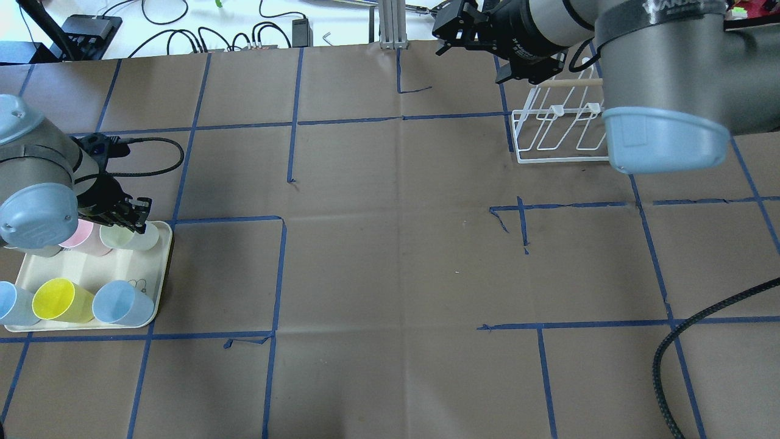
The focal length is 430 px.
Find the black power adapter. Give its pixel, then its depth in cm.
(303, 35), 119.4 cm
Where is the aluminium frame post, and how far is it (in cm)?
(393, 19), 99.1 cm
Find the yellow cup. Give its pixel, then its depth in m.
(55, 299), 0.800 m
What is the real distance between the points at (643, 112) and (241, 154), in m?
0.85
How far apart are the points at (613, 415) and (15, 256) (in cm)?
119.4
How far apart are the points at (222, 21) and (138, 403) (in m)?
1.04
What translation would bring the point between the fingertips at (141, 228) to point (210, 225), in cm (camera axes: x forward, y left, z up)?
8.4, -9.6, 0.3
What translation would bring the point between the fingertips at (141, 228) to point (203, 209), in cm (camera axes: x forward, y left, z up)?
9.5, -7.6, 3.8
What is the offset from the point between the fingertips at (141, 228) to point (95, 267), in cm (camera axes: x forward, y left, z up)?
5.3, 12.4, -8.1
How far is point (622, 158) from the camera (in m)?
0.31
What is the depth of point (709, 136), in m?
0.28
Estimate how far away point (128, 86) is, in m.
1.08
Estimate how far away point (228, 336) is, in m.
0.80
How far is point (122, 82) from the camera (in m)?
1.09
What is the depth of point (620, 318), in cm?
77.4
